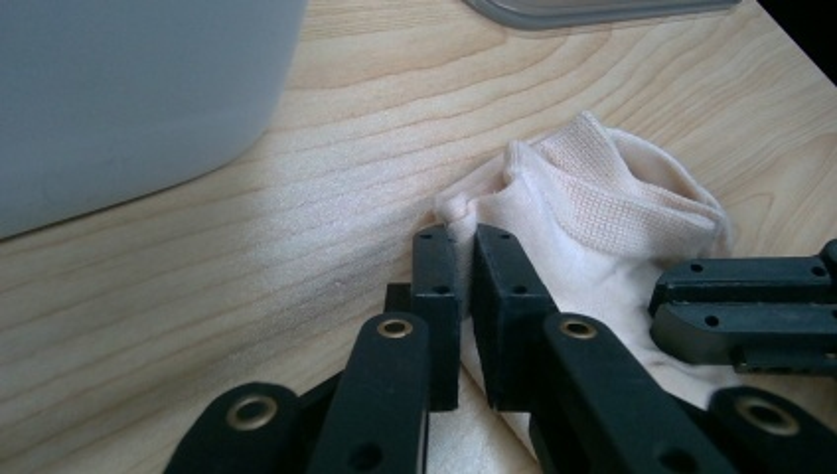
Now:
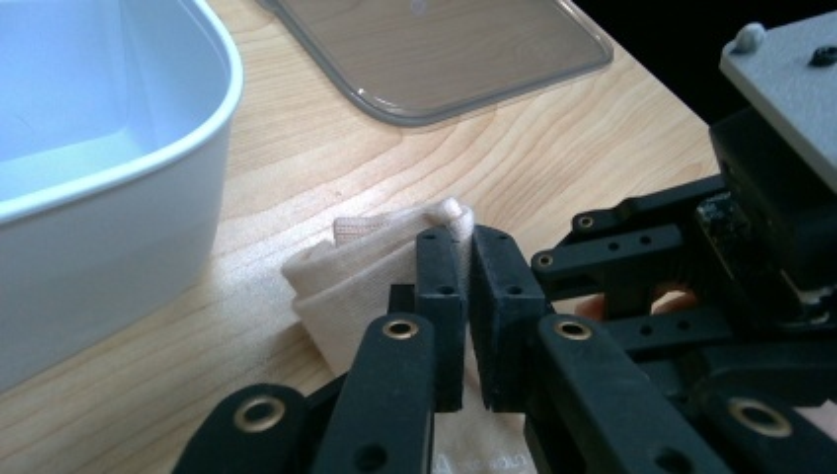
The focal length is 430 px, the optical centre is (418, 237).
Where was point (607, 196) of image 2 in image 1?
[734, 151]
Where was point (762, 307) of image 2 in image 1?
moved
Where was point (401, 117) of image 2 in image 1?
[508, 12]
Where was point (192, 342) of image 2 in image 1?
[238, 231]
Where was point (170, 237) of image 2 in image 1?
[230, 36]
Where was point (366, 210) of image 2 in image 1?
[462, 111]
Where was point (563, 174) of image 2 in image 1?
[686, 116]
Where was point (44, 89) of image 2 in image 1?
out of view
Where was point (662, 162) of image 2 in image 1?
[794, 125]
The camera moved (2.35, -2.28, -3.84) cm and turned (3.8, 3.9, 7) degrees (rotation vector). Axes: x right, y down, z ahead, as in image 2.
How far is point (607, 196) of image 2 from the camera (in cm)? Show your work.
Match in image 1: (734, 151)
Lens distortion: small
Corrected for the turn = (734, 151) rotated by (-3.8, -3.9, -7) degrees = (677, 150)
Parallax in x = 677 - 607 = 70 px
Pixels from centre = 677 - 418 = 259 px
Depth = (focal length × move right - pixels from centre × move ahead) / parallax = (430 × 2.35 - 259 × (-3.84)) / 70 = (1010.5 - (-994.56)) / 70 = 2005.06 / 70 = 28.6 cm
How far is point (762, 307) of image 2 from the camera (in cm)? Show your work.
Match in image 1: it moved, so can't triangulate
Estimated depth ≈ 11.4 cm
